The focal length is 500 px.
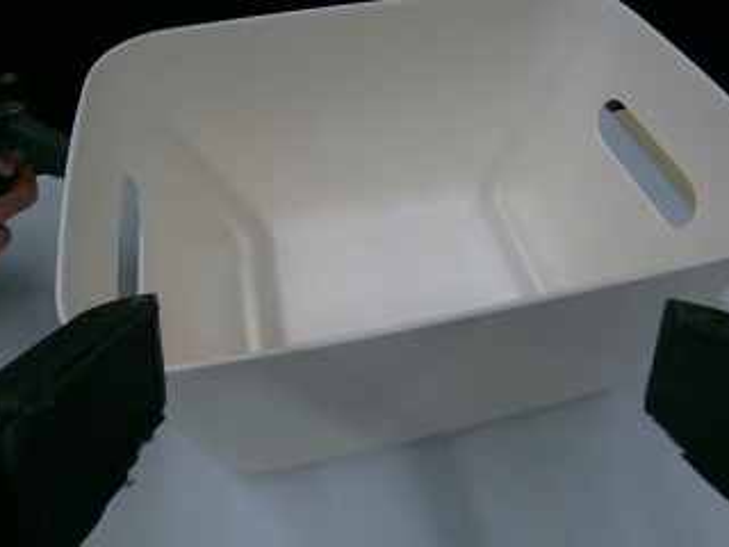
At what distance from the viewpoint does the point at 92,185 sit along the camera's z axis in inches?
7.48

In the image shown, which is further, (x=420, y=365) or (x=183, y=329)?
(x=183, y=329)

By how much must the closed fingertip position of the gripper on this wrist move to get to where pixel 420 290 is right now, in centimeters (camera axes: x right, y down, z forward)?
(3.0, 0.5, 21.7)

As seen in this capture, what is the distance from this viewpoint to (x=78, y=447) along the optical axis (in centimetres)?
6.2

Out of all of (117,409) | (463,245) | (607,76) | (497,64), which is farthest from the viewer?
(463,245)

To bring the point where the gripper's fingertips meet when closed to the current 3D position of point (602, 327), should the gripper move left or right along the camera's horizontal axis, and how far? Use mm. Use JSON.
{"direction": "right", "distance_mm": 82}

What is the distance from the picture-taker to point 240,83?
264 mm

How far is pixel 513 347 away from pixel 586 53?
0.20 m

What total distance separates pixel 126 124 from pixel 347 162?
14.0 cm

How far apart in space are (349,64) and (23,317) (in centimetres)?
25.9

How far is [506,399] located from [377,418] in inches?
2.73

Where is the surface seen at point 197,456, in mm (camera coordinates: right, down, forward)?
(-91, 100, 266)

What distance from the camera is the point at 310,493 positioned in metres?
0.26

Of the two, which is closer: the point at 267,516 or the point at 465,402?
the point at 465,402

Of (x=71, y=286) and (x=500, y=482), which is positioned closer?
(x=71, y=286)

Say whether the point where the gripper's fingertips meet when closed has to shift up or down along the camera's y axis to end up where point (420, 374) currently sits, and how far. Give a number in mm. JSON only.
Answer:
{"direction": "down", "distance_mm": 30}

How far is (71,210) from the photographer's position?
0.17 metres

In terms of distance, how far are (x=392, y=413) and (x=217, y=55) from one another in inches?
7.65

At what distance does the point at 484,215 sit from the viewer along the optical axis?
0.37m

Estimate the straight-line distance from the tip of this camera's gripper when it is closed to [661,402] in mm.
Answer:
54

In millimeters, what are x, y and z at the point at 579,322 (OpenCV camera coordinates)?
(76, 17, 176)

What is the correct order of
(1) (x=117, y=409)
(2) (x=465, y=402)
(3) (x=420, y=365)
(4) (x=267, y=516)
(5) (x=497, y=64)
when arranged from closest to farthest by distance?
(1) (x=117, y=409) < (3) (x=420, y=365) < (2) (x=465, y=402) < (4) (x=267, y=516) < (5) (x=497, y=64)

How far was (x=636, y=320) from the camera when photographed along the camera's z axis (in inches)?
7.51

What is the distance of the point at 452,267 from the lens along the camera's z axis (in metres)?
0.34

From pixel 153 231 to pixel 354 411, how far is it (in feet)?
0.45

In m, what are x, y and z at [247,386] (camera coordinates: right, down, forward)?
(-0.037, 0.035, 0.154)

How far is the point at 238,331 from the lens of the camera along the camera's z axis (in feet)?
1.01
